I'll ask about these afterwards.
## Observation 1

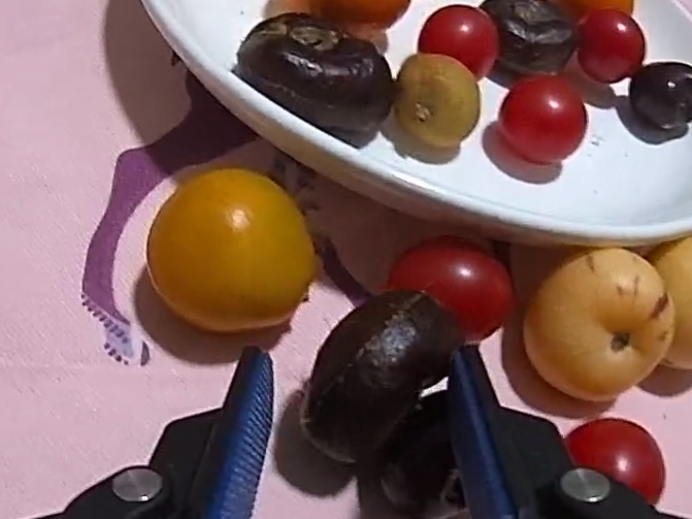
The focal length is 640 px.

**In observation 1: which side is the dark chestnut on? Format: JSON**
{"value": "right"}

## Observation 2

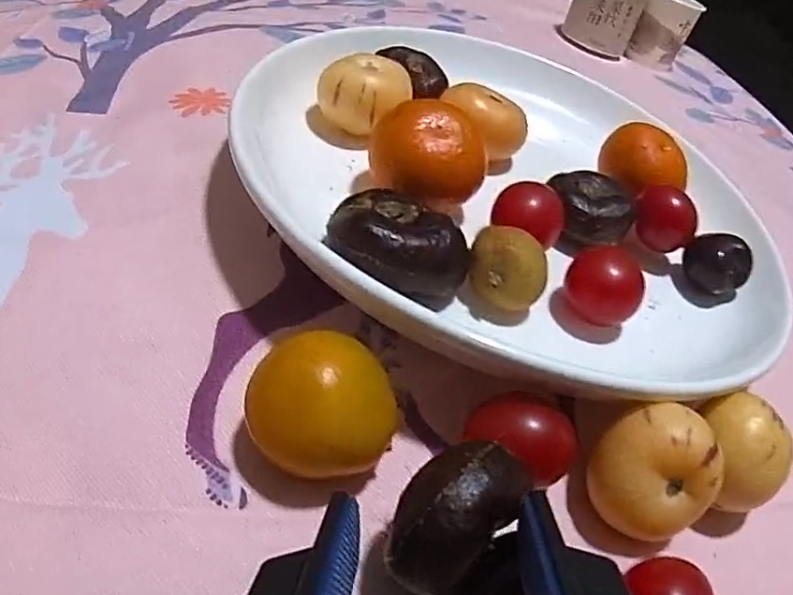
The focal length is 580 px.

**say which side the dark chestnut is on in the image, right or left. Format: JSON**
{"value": "right"}

